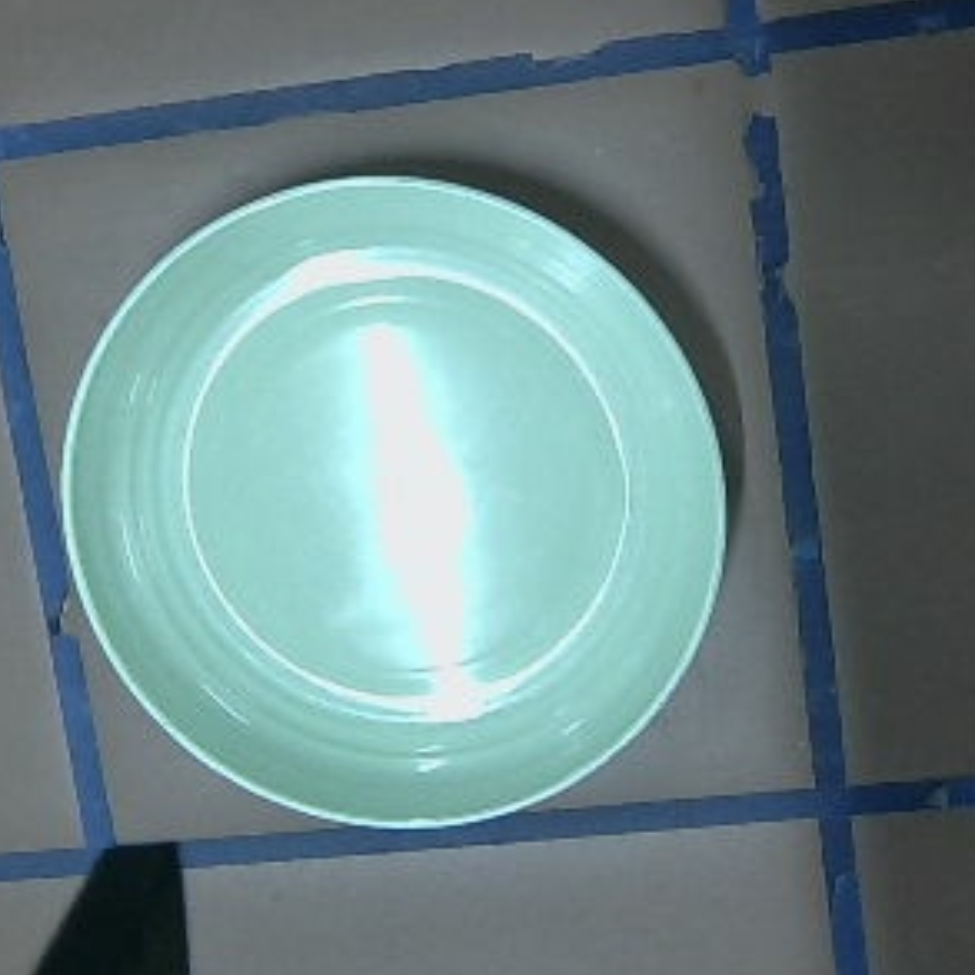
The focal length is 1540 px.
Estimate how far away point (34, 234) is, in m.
0.481
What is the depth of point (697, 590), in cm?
46.5
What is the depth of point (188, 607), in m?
0.488
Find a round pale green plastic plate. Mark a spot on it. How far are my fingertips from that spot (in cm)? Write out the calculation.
Where the fingertips would meet: at (643, 874), depth ≈ 16.0 cm
Round pale green plastic plate: at (394, 467), depth ≈ 47.9 cm
Ahead = object depth - fingertip depth = 47.9 - 16.0 = 31.9 cm
Right of the fingertips ≈ -5.4 cm
Down from the fingertips ≈ -1.0 cm
Distance = √(ahead² + right² + down²) = √(31.9² + (-5.4)² + (-1.0)²) = 32.4 cm
